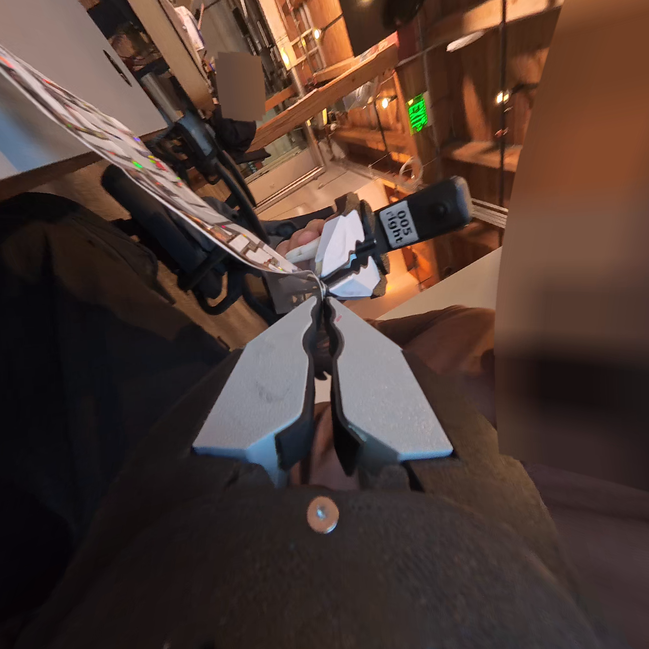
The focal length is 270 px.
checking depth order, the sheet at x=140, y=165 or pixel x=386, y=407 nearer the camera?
Pixel x=386, y=407

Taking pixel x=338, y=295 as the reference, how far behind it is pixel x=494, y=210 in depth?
Around 116.6in

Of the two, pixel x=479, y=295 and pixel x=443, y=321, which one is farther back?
Pixel x=479, y=295

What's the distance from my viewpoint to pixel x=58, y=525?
Around 6.7in

